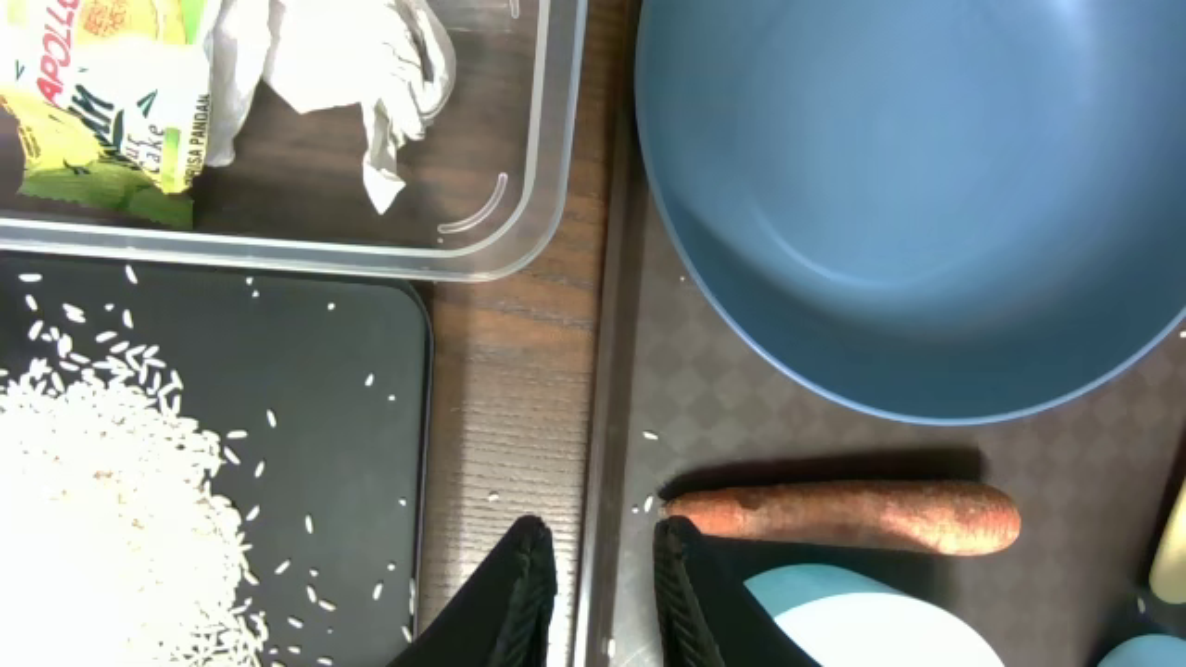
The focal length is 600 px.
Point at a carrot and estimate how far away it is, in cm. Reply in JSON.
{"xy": [933, 517], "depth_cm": 21.1}
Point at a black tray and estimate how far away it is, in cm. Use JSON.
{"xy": [269, 352], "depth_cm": 21.0}
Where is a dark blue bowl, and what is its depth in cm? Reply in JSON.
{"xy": [916, 151], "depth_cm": 22.5}
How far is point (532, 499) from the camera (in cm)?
22.5
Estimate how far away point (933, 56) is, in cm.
22.2
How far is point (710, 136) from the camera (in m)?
0.21
